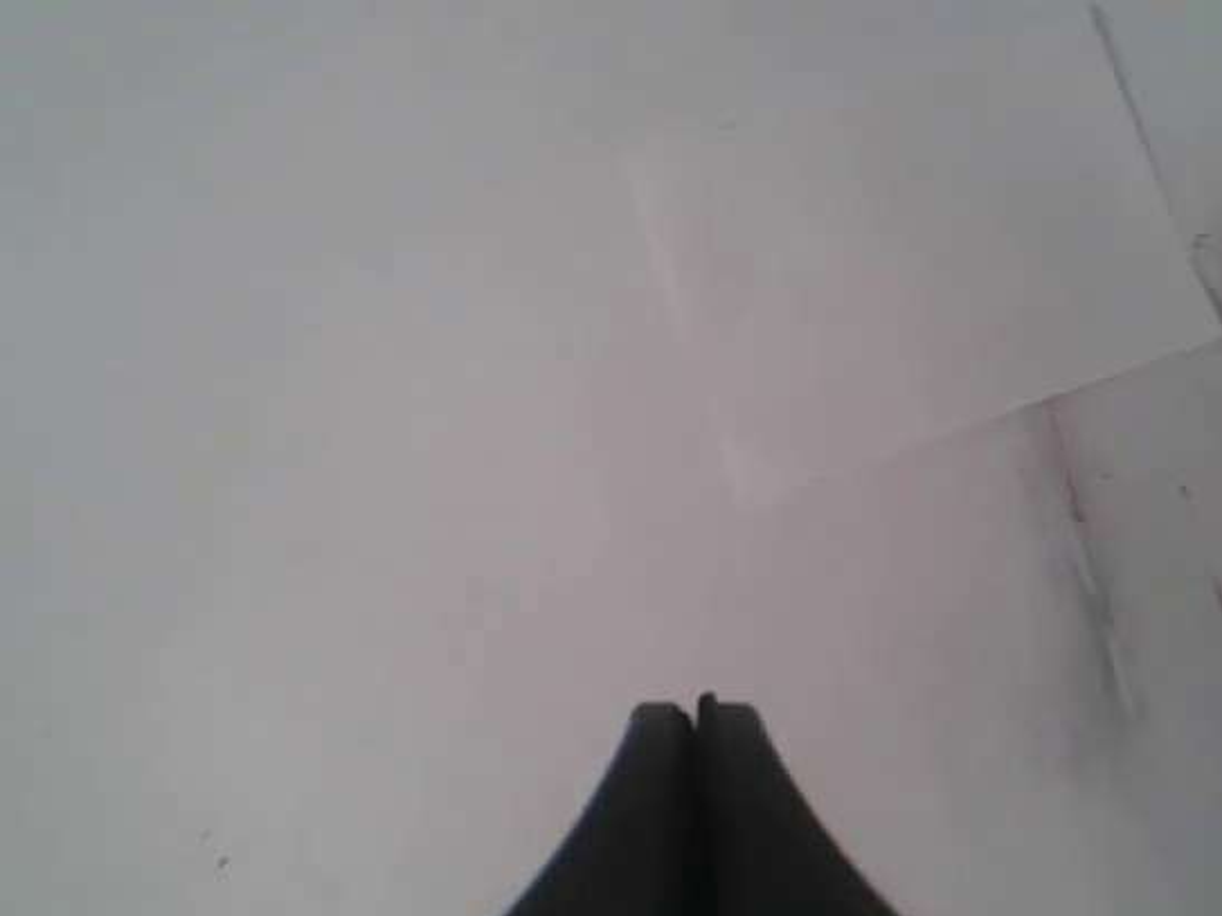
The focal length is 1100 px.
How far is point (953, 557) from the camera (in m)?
0.302
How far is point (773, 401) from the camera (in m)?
0.310
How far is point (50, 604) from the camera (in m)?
0.301
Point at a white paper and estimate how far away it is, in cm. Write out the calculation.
Location: (899, 259)
Edge pixels: (682, 331), (1148, 163)
Span in the image = sqrt((1148 - 682)**2 + (331 - 163)**2) = 495 px
Real span ~ 14.2 cm
Distance = focal length * real span / span in the image = 1100 * 14.2 / 495 = 31.6 cm
